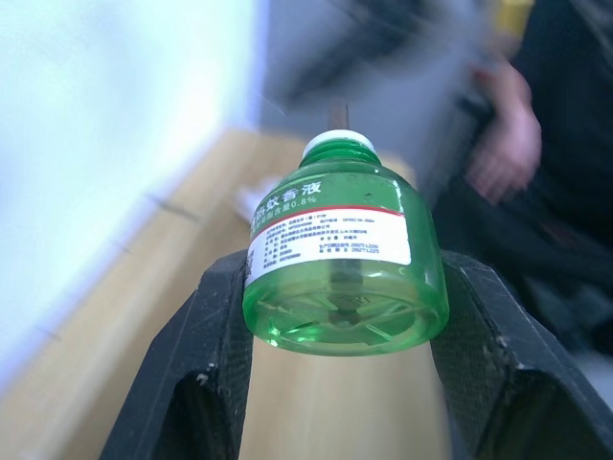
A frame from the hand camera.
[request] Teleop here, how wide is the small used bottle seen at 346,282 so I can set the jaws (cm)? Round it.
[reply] 4 centimetres
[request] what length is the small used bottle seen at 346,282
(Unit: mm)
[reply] 55 millimetres
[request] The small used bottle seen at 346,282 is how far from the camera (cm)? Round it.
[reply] 6 centimetres
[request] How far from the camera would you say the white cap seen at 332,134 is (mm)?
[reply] 97 millimetres
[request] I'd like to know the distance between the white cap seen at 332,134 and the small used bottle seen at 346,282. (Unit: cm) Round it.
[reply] 5 centimetres
